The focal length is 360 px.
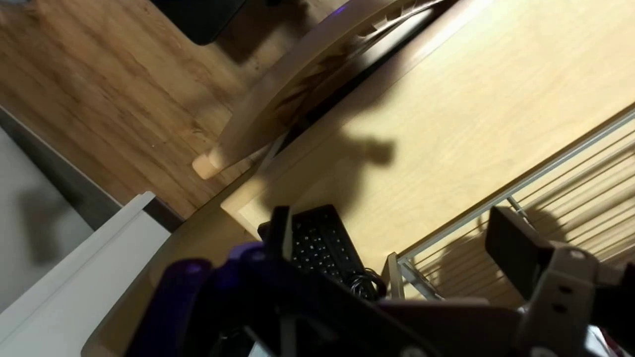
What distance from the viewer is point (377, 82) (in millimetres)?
509

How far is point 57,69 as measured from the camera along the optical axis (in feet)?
4.80

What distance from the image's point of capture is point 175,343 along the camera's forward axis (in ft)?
0.27

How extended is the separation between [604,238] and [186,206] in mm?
1506

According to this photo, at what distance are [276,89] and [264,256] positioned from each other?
0.36m

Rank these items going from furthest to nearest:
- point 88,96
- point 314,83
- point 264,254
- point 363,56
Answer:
point 88,96, point 314,83, point 363,56, point 264,254

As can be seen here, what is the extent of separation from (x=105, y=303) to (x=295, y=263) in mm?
943

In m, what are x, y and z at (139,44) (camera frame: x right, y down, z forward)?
(-0.678, -0.508, 1.369)

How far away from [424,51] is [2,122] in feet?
6.24

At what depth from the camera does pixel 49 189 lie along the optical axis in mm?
1653

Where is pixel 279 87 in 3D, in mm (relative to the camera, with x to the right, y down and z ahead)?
(-50, -113, 444)

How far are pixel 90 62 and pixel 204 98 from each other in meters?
0.47

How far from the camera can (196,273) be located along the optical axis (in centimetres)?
10.5

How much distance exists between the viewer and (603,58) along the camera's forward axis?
1.525 ft

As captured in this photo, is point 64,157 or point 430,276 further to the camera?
point 64,157

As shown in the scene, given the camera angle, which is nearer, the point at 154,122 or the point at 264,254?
the point at 264,254

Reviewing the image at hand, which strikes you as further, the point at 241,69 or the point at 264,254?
the point at 241,69

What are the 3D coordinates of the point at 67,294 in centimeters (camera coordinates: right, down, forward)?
(-80.6, 36.9, 116.4)

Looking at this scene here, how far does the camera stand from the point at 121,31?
4.453 feet

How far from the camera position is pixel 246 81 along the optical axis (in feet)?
4.51

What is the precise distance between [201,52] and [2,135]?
103.7cm

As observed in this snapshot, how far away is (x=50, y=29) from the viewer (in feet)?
4.57

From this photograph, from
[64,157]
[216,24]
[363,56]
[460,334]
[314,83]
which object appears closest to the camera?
[460,334]
